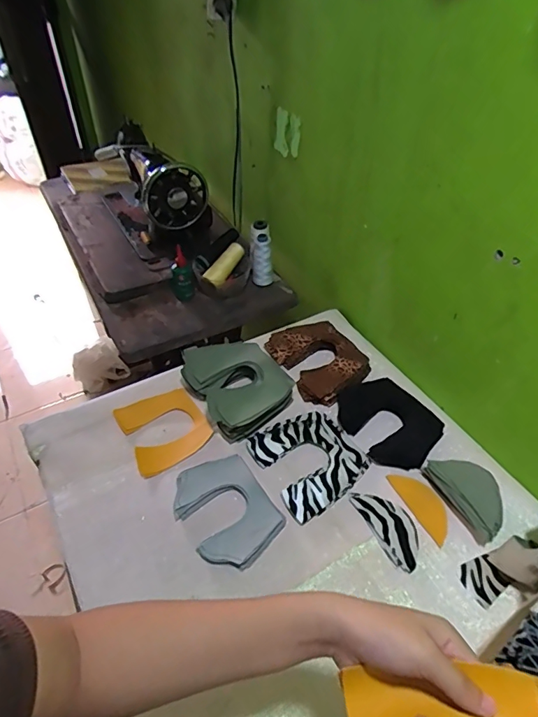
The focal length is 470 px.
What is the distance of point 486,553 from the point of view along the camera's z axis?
0.599 meters

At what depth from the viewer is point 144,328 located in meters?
0.927

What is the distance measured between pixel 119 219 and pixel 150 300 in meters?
0.316

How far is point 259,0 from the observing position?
2.670 feet

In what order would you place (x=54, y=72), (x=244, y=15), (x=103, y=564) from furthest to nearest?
1. (x=54, y=72)
2. (x=244, y=15)
3. (x=103, y=564)

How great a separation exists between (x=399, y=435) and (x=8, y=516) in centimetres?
122.8

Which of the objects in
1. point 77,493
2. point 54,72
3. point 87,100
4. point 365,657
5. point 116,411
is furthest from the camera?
point 87,100

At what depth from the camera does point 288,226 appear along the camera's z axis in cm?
102.8

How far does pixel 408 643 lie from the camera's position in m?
0.310

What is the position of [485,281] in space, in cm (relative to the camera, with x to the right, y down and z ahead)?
(28.8, -10.1, 61.7)

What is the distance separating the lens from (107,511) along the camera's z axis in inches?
25.80

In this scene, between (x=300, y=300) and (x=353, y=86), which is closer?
(x=353, y=86)

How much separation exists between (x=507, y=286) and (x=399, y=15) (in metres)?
0.375

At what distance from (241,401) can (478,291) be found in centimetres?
38.1

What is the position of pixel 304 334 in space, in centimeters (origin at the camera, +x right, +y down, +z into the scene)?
(6.5, -4.5, 86.3)

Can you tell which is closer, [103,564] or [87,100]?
[103,564]

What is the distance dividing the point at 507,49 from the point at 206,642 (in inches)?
24.48

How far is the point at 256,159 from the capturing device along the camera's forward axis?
3.466 feet

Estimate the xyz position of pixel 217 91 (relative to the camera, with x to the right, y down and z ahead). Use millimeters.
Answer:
(-130, -677, 1182)

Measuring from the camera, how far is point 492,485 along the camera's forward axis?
63.0cm

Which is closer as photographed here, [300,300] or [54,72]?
[300,300]

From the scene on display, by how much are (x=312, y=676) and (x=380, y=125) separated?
0.723 metres

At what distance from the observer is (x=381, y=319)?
847 millimetres
